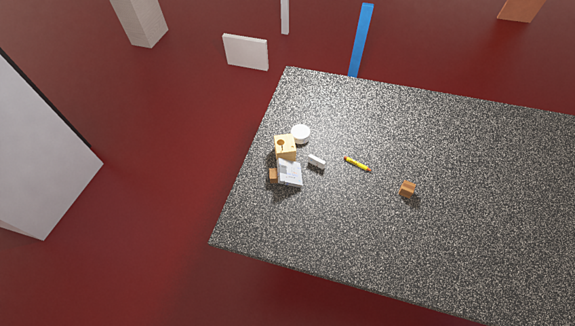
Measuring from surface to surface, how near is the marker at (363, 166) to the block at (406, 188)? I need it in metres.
0.116 m
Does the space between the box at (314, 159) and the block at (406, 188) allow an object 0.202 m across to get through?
yes
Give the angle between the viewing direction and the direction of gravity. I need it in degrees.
35 deg
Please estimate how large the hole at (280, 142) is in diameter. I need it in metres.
0.031 m
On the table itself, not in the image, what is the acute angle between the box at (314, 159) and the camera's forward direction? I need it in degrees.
56 deg
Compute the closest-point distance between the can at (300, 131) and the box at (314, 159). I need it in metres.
0.081 m
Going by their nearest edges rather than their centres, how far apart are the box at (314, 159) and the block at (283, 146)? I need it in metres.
0.048 m
